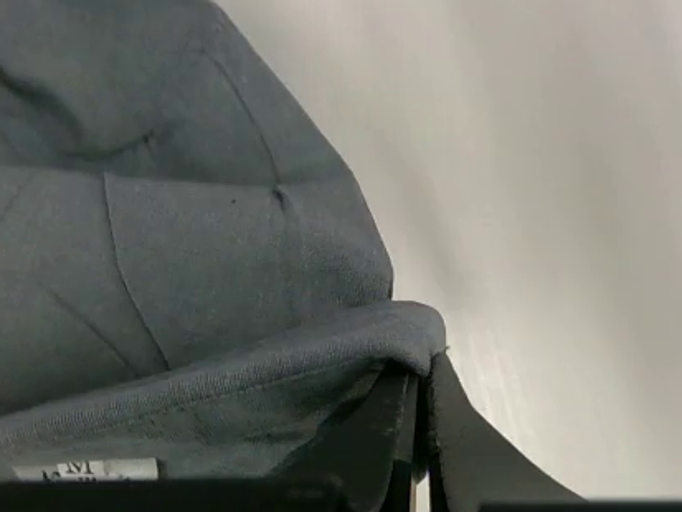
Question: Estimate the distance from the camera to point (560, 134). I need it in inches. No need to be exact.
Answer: 12 in

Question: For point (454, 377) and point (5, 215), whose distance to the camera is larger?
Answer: point (5, 215)

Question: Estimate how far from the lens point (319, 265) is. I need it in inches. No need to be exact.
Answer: 8 in

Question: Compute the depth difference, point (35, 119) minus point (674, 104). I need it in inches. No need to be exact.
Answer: -3 in

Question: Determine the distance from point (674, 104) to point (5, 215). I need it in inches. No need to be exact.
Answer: 12 in

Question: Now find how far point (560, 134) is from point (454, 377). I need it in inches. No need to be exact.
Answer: 9 in

